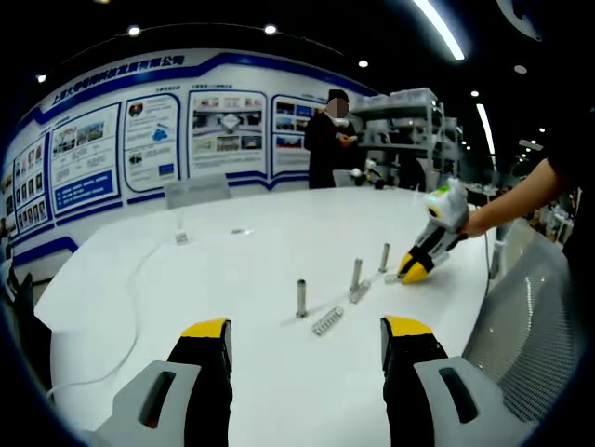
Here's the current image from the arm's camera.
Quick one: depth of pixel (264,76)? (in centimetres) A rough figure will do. About 192 cm from the camera.
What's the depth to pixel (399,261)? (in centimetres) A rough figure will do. Depth: 40 cm.
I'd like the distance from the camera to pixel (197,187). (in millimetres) Maybe 1043 mm.
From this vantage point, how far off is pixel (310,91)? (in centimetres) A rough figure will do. It's about 231 cm away.
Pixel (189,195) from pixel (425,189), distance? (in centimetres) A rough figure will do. The distance is about 220 cm.
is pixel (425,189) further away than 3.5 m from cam No
